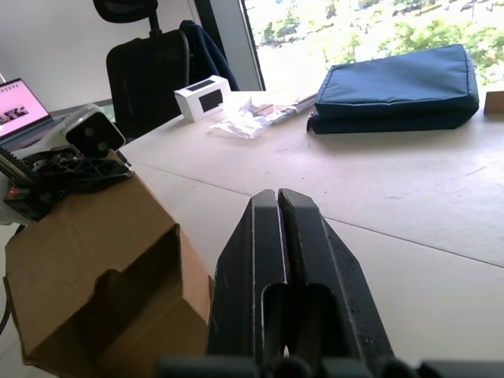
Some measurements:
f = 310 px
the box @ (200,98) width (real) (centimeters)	8.2
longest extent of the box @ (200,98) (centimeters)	13.2
